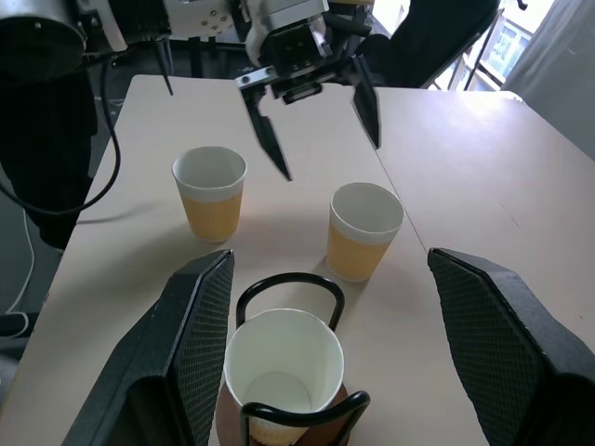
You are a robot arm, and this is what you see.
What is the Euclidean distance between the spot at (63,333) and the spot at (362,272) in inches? They're about 11.2 in apart.
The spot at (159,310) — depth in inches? Close to 2.8 in.
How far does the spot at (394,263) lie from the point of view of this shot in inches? 16.5 in from the camera.
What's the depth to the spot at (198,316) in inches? Maybe 2.8 in.
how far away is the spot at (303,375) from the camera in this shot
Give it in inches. That's 11.6 in.
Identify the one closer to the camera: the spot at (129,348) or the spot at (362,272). The spot at (129,348) is the nearer one.
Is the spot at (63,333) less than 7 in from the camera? nope
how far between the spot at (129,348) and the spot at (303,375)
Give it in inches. About 10.1 in.
